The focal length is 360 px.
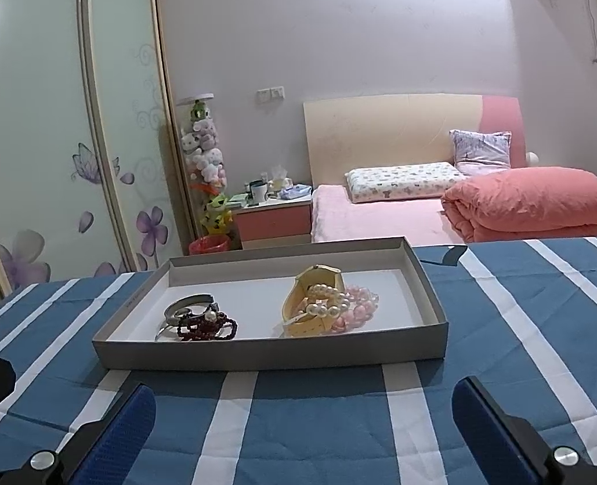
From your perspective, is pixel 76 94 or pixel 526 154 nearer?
pixel 76 94

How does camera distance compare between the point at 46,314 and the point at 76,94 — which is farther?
the point at 76,94

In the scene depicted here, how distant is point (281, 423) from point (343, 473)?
63 millimetres

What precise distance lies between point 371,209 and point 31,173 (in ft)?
5.01

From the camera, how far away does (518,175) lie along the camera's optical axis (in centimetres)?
119.3

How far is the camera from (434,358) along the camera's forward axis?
269mm

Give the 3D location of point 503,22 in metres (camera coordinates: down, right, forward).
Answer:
(-1.599, 1.408, 1.862)

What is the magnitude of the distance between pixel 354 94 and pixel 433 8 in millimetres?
866

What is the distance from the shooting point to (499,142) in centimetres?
200.0

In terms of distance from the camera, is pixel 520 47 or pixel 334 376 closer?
pixel 334 376

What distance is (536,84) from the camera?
1975mm

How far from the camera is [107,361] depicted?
0.30m

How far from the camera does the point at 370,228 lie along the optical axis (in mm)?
1499

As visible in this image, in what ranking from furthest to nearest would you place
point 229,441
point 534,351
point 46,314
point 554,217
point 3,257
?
point 554,217 > point 3,257 > point 46,314 > point 534,351 > point 229,441

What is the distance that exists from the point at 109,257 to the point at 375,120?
1718 mm

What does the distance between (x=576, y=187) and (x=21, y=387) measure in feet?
5.20

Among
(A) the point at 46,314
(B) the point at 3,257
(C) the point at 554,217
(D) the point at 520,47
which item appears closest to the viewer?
(A) the point at 46,314

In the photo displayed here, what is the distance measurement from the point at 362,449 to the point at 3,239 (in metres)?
1.23

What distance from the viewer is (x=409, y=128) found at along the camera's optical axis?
212.6 cm

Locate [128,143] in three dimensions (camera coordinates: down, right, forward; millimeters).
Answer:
(-552, -907, 1725)

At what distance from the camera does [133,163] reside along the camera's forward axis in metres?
1.77

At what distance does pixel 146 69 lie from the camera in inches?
75.85

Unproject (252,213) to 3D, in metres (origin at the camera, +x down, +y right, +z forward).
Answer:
(-0.171, -0.270, 2.107)
